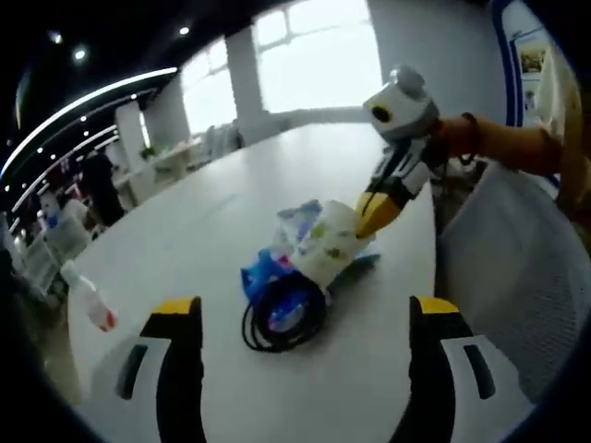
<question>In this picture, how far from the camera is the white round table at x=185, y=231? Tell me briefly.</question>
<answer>0.465 m, roughly.</answer>
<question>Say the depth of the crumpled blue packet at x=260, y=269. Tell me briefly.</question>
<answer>The depth is 0.293 m.</answer>
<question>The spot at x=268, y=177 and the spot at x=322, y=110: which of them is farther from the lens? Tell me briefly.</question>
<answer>I'd go with the spot at x=322, y=110.</answer>
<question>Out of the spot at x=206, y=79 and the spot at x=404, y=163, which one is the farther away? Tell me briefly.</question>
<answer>The spot at x=206, y=79 is deeper.</answer>
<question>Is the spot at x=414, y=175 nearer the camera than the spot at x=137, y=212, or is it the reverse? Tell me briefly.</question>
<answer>The spot at x=414, y=175, by the look of it.</answer>
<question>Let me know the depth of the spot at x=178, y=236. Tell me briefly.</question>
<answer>That's 0.444 m.</answer>
